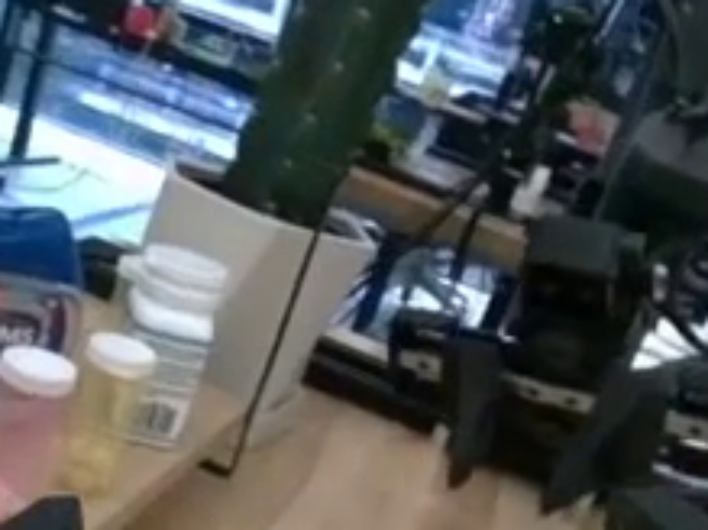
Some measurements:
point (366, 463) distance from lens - 667 mm.
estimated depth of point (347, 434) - 708 mm.
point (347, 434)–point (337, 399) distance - 61 mm.
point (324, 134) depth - 605 mm.
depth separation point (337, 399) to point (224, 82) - 3651 mm.
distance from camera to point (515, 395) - 561 mm.
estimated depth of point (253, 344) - 585 mm.
